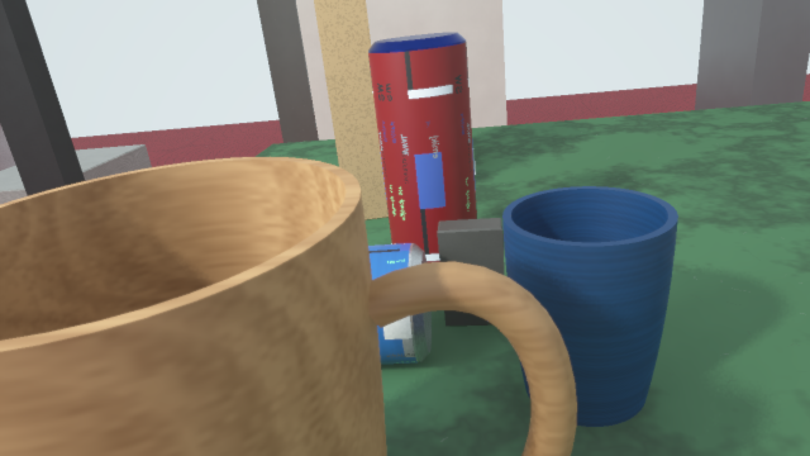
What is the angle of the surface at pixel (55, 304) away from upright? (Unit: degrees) 1
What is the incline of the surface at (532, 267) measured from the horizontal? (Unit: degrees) 89
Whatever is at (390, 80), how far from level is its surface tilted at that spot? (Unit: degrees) 90
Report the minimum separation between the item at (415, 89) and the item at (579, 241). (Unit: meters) 0.08
